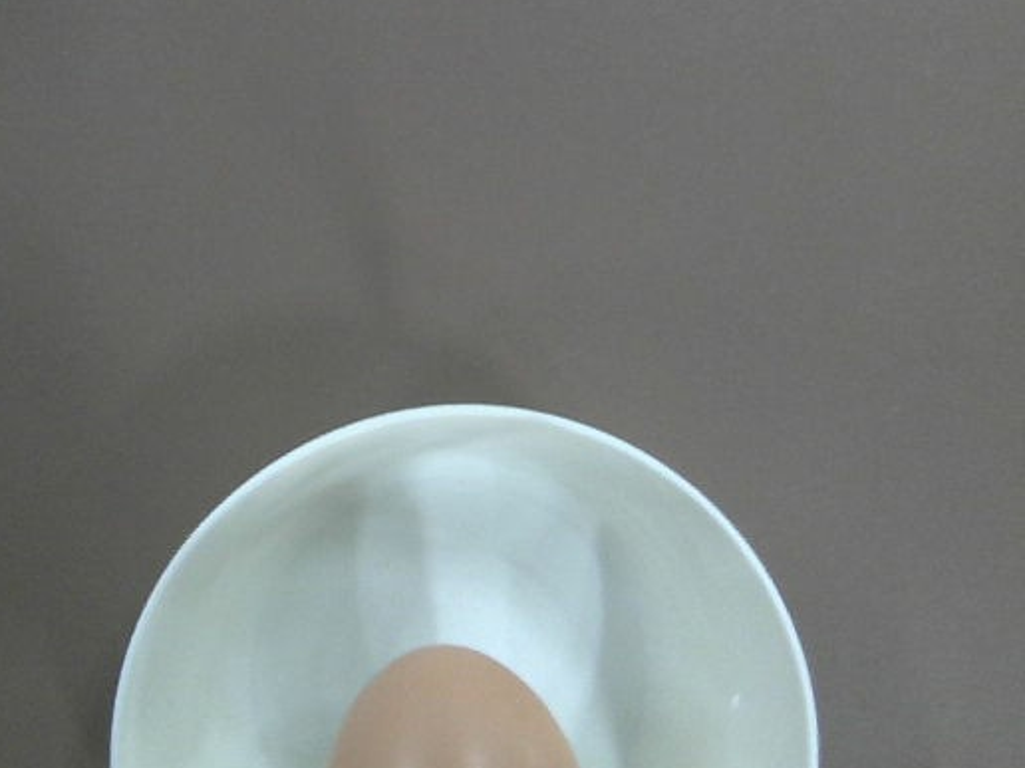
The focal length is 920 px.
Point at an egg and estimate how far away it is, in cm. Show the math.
Position in the image: (443, 735)
Opposite edges: (340, 729), (559, 729)
Apparent size = 559 - 340 = 219 px
Physical size ≈ 3.8 cm
Distance from the camera = focal length · physical size / apparent size = 920 · 3.8 / 219 = 16.0 cm
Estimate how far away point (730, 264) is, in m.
0.209
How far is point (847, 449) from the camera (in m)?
0.207
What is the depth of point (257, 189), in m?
0.208
